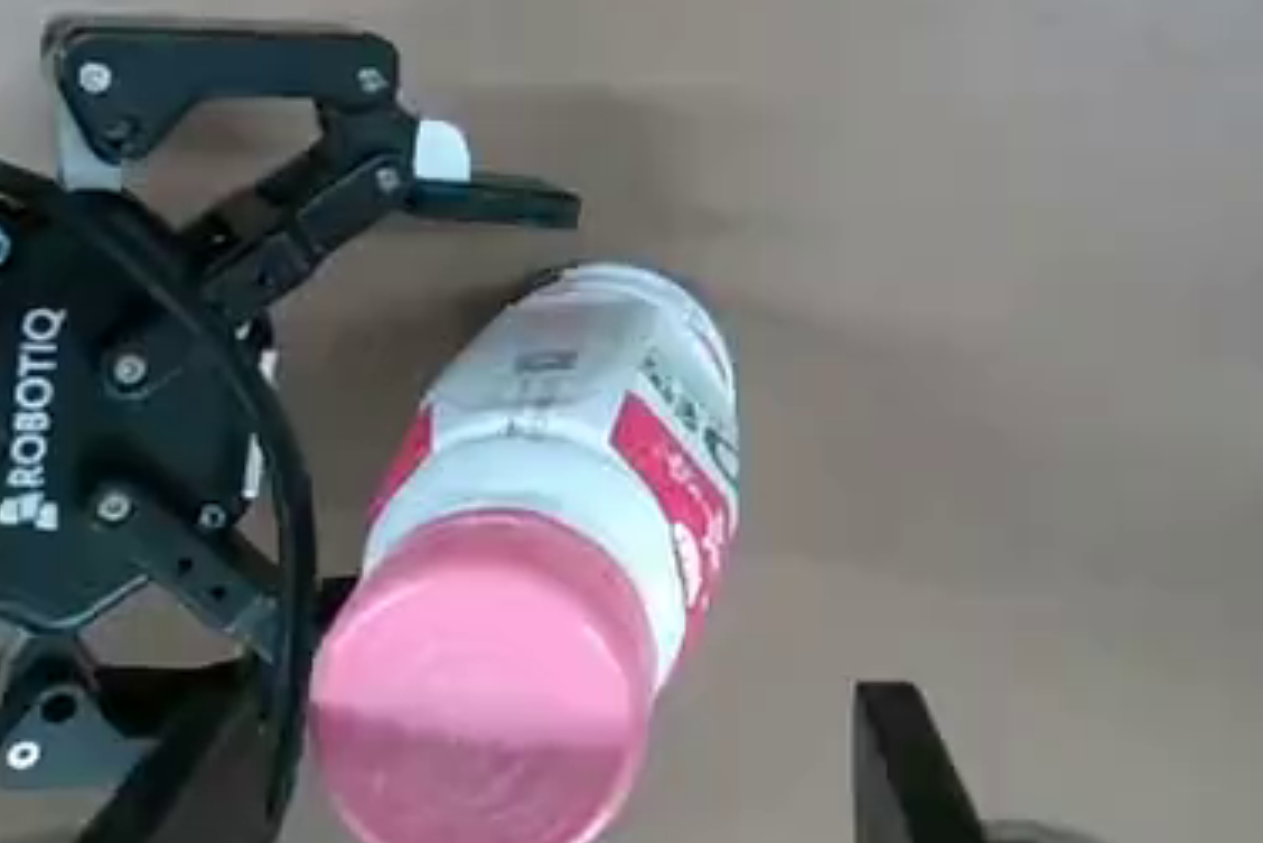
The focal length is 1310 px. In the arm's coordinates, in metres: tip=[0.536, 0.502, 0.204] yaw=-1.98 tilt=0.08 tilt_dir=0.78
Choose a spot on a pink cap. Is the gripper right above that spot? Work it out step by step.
Pink cap: pixel (478, 710)
Going straight down, the gripper lands at: (565, 716)
Offset right in the picture ≈ -0.008 m
Offset up in the picture ≈ 0.005 m
Picture right, in the arm's axes = (cos(yaw), sin(yaw)) = (cos(-1.98), sin(-1.98)) = (-0.398, -0.917)
Picture up, in the arm's axes = (-sin(yaw), cos(yaw)) = (0.917, -0.398)
Move = offset right × picture right + offset up × picture up = -0.008 × (-0.398, -0.917) + 0.005 × (0.917, -0.398) = (0.008, 0.005) m
New position = tip + move = (0.536, 0.502) + (0.008, 0.005) = (0.544, 0.507) m
Distance to move = √(0.008² + 0.005²) = 0.009 m
Lined up (within 0.02 m)? 0.009 < 0.02, so yes
